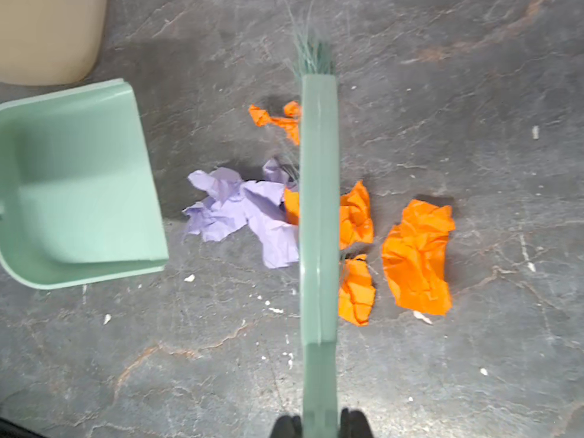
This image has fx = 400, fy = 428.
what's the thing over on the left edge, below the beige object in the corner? a mint green dustpan
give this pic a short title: sweeping up crumpled paper
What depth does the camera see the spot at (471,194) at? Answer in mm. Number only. 288
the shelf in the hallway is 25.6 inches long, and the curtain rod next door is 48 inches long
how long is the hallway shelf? 25.6 inches
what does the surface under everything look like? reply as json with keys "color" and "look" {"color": "dark grey", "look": "stone-like with brownish veins"}
